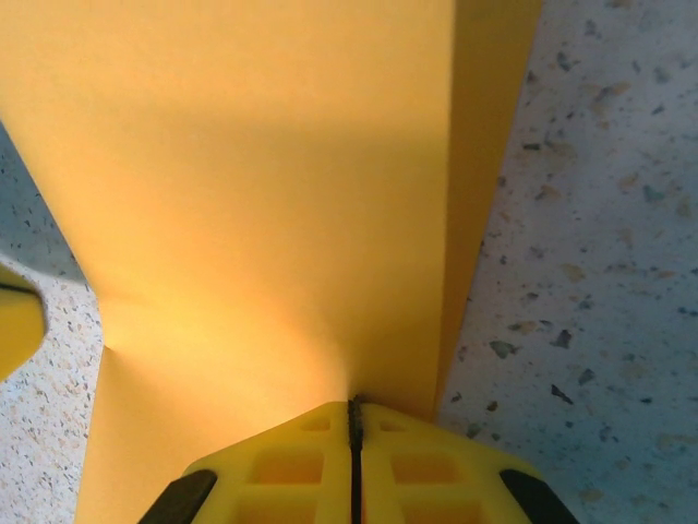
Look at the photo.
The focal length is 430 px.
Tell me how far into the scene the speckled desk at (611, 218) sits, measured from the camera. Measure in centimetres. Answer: 6.3 cm.
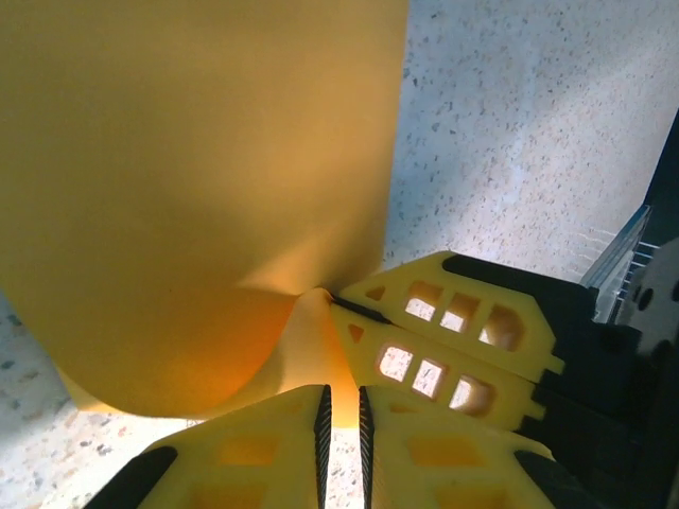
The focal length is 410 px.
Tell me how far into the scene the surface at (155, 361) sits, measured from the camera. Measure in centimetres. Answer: 9.5 cm.
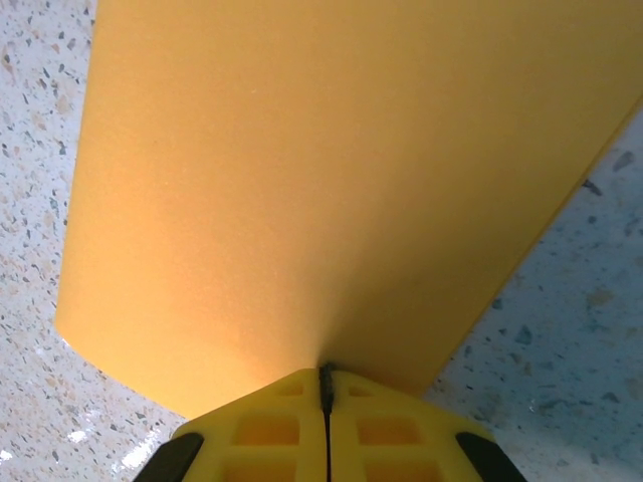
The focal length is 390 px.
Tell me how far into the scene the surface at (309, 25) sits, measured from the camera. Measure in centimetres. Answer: 6.9 cm.
